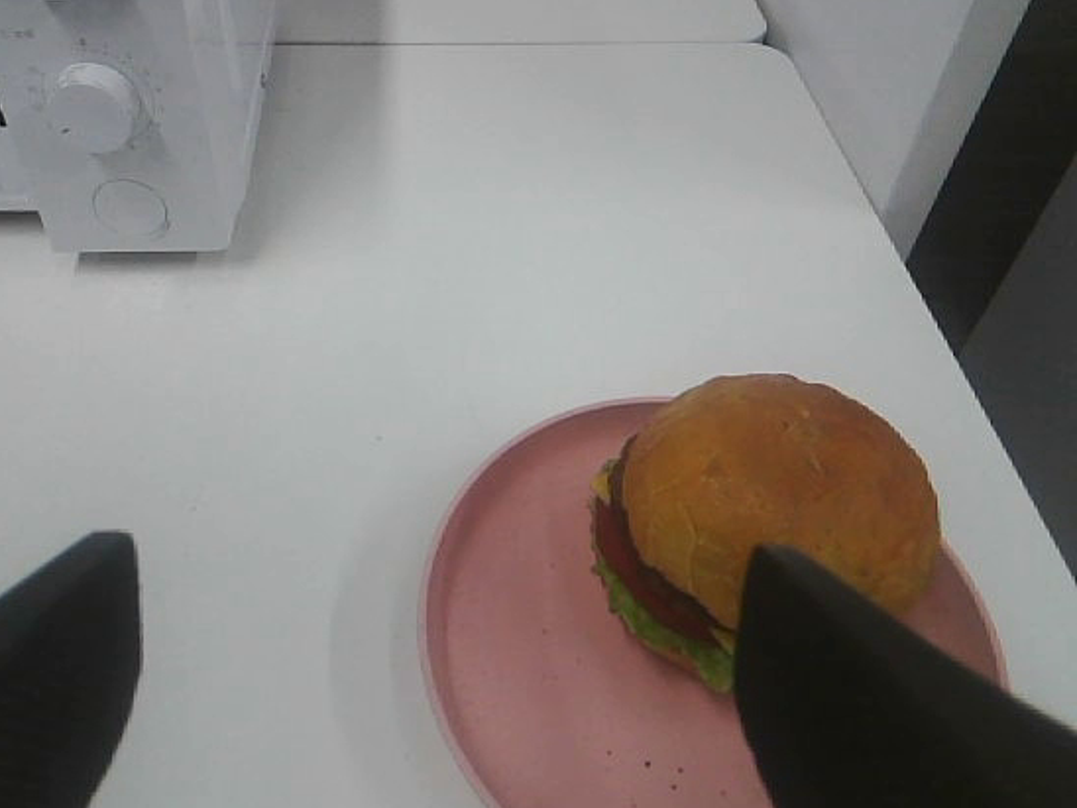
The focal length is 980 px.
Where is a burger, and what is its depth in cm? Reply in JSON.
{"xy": [761, 516], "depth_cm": 30.6}
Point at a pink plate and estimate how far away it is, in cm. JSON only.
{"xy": [527, 624], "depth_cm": 37.5}
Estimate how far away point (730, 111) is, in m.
0.647
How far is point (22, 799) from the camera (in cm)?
8.7
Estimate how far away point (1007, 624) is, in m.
0.388
